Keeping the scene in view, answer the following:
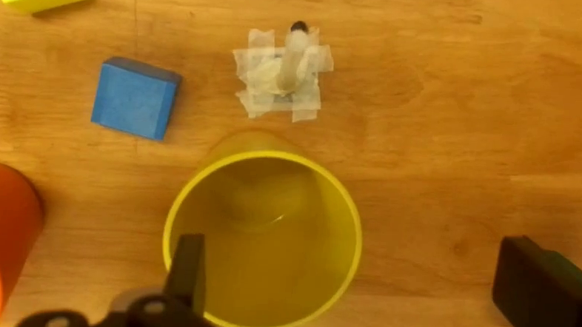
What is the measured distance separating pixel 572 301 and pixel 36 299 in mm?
275

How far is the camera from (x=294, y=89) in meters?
0.279

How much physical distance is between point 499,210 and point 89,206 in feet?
0.745

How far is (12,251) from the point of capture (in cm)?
22.4

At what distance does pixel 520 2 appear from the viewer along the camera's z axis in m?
0.281

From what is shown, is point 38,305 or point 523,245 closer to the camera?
point 523,245

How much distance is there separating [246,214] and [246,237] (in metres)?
0.014

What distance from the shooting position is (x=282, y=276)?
0.826 feet

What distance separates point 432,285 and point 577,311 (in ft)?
0.651

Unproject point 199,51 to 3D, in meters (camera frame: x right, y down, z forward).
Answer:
(-0.046, -0.056, 0.272)

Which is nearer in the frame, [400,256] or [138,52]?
[138,52]

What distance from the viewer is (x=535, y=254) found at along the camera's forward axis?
0.480 ft

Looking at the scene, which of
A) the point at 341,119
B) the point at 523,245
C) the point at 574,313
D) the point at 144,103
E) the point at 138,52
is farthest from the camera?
the point at 341,119

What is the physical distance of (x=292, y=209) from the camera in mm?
296

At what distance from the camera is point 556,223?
1.045 feet

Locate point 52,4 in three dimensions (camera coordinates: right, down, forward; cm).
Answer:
(-11.1, -7.4, 24.8)

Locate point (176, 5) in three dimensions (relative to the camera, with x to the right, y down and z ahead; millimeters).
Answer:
(-56, -77, 264)

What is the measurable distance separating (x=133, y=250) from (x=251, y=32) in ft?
0.444

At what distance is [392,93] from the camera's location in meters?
0.288

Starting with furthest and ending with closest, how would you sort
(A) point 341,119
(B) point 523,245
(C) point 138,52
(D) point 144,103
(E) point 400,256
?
(E) point 400,256
(A) point 341,119
(C) point 138,52
(D) point 144,103
(B) point 523,245

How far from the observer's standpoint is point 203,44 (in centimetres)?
27.1

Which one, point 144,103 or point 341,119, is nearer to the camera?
point 144,103

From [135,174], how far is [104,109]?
2.00 inches
